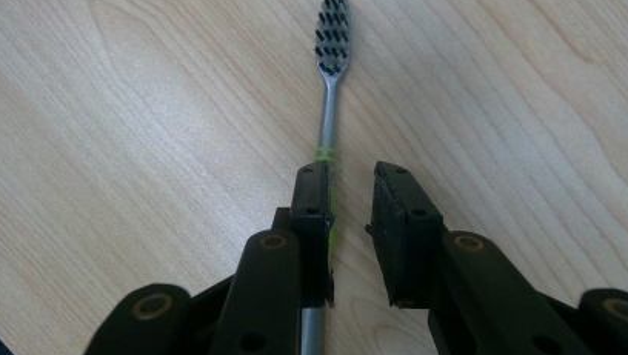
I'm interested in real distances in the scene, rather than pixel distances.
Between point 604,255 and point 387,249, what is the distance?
106 mm

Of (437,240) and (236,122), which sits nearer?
(437,240)

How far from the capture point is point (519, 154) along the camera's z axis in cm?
12.9

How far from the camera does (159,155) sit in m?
0.135

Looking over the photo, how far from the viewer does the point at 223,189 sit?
5.31 inches

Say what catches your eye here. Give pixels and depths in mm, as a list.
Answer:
- toothbrush (328, 106): 127 mm

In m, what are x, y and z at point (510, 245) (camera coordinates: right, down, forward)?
(0.078, 0.027, 0.131)

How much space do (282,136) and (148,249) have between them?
0.072 meters

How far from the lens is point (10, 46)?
5.29 inches

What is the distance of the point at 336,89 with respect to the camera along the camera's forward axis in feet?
0.416

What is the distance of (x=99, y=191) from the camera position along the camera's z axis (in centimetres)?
13.7

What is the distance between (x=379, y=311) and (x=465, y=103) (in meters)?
0.089

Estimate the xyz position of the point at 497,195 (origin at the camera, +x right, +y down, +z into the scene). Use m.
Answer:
(0.072, 0.007, 0.130)

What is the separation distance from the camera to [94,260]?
0.139 m

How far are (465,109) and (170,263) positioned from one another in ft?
0.437

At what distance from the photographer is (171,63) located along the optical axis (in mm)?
132

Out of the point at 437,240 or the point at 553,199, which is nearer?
the point at 437,240
